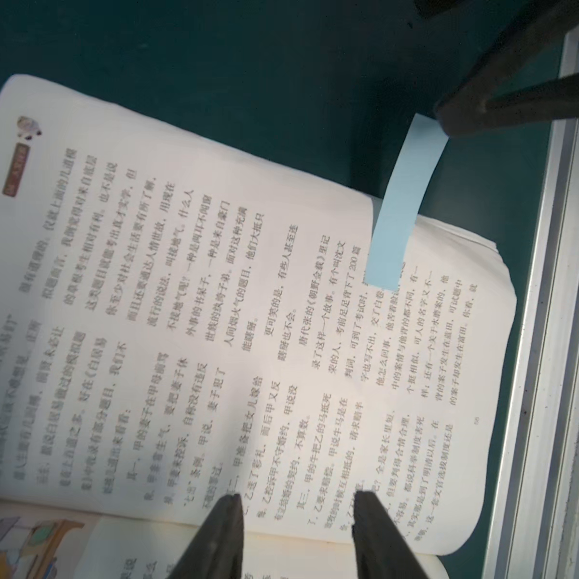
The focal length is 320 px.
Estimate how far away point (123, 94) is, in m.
0.147
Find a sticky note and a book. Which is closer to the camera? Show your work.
Sticky note: pixel (387, 252), depth ~ 16.6 cm
Book: pixel (152, 352), depth ~ 14.2 cm
Compare the depths: 14.2 < 16.6
Answer: book
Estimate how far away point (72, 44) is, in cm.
14.3
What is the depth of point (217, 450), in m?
0.149
